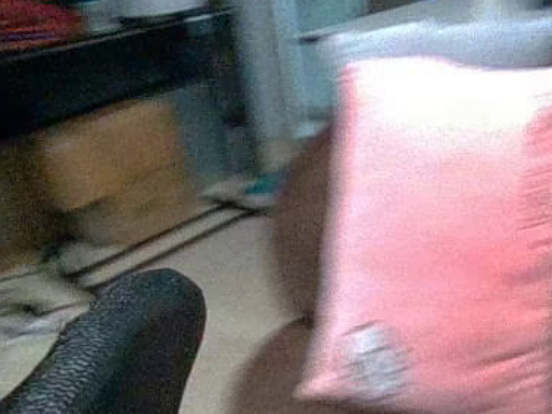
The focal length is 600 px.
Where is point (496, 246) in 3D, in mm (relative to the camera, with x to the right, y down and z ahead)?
(207, 37, 542)

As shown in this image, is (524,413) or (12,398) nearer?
(12,398)

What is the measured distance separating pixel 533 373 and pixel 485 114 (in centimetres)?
25.6

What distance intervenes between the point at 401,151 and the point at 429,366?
214mm

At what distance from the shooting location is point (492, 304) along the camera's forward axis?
0.547 metres

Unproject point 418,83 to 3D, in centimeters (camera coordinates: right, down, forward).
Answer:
(14.3, -12.3, 59.7)

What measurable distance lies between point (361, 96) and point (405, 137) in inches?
2.93

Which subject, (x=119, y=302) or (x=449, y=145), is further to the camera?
(x=449, y=145)

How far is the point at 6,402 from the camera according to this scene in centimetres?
6.4

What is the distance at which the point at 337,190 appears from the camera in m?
0.647

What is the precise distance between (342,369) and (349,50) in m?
0.383

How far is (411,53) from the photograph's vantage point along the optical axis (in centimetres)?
71.0

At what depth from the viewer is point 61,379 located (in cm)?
6.6

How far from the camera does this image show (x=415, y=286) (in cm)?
57.3

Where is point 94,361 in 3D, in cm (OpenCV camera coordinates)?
(-2.0, 1.7, 6.9)

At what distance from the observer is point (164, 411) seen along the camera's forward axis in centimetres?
8.2

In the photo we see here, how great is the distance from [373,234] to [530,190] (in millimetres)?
157

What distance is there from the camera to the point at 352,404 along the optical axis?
64.5 cm

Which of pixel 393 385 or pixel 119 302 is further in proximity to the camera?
pixel 393 385

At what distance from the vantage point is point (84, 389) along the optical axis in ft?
0.214

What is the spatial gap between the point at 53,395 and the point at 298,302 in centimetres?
79.8
